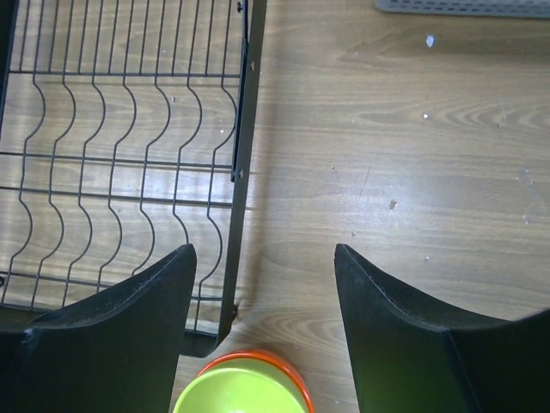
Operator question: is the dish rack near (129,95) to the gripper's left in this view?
Yes.
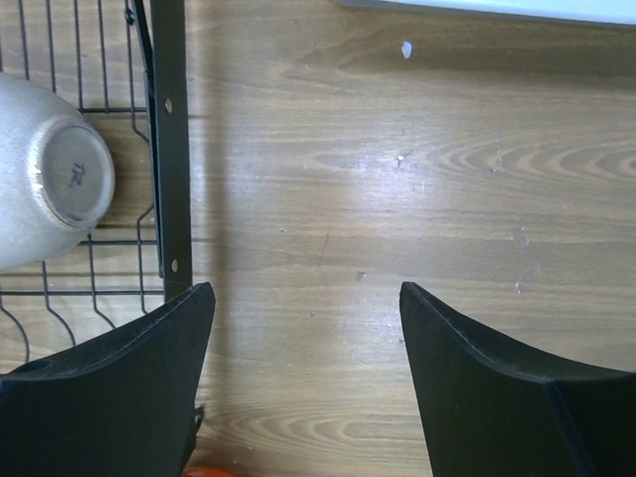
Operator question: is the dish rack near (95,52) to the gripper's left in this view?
Yes.
